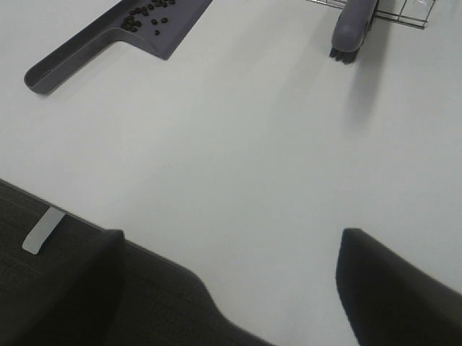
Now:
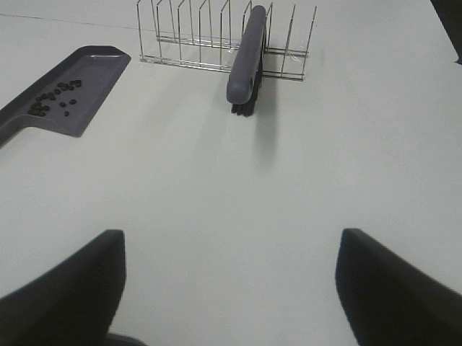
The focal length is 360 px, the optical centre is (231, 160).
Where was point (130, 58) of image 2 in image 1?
out of view
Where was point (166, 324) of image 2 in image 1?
[223, 269]
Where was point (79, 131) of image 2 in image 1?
[166, 54]
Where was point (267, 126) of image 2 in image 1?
[368, 79]
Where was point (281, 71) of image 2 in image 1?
[399, 13]
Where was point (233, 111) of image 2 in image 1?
[332, 55]
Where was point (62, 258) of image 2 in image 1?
[136, 181]
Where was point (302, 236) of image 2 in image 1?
[382, 213]
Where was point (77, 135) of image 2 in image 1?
[164, 58]
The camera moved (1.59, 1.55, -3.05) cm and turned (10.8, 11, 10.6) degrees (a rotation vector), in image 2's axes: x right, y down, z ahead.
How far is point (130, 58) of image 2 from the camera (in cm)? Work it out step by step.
Match in image 1: out of view, so can't triangulate
Depth ≈ 66.3 cm
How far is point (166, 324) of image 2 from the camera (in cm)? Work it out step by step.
Match in image 1: (223, 269)
Lens distortion: small
Corrected for the turn = (223, 269) rotated by (-10.8, -11, -10.6) degrees = (179, 358)
Shift in y = 358 - 324 = 34 px
Pixels from centre = 358 - 160 = 198 px
Depth = (focal length · move down - pixels from centre · move ahead) / shift = (360 · 1.55 - 198 · (-3.05)) / 34 = (558 - (-603.9)) / 34 = 1161.9 / 34 = 34.2 cm
